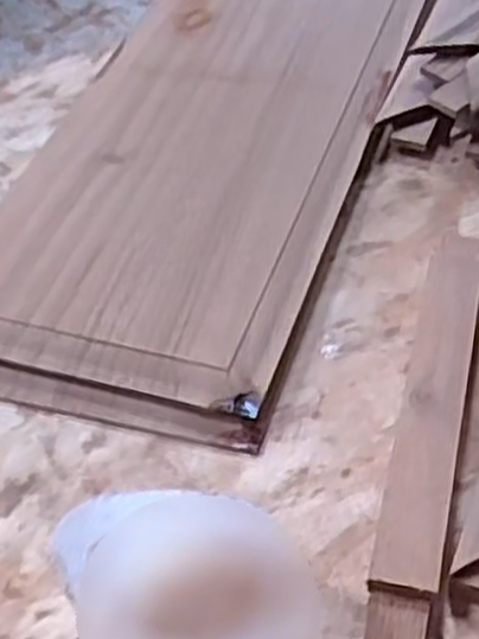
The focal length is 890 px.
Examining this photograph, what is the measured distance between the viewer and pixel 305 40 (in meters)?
0.827

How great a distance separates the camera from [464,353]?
58.5 cm

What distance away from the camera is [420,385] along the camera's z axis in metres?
0.568

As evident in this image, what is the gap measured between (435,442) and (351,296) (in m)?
0.150

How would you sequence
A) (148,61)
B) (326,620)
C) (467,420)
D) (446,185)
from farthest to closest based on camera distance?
(148,61)
(446,185)
(467,420)
(326,620)

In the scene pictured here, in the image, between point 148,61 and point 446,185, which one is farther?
point 148,61

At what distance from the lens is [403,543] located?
0.499m

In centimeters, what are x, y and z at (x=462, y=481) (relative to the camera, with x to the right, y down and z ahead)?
(13.7, 10.0, 54.5)

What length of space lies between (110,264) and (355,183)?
0.687 feet

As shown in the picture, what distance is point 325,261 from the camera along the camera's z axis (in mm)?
673

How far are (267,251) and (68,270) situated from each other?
145 millimetres

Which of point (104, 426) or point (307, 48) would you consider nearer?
point (104, 426)

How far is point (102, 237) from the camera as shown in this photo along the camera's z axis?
675 millimetres

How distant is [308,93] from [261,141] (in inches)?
2.90

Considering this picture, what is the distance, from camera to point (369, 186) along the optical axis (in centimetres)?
71.9

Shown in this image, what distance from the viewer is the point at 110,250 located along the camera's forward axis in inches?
26.14

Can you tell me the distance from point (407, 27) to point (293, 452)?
46.1 cm

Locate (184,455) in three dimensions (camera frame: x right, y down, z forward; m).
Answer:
(-0.034, 0.086, 0.581)

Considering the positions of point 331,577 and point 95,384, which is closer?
point 331,577

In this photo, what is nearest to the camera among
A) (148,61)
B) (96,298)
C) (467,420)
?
(467,420)

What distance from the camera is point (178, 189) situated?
0.704 metres

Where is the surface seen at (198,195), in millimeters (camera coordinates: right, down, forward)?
(-31, -97, 694)

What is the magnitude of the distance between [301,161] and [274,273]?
122 mm
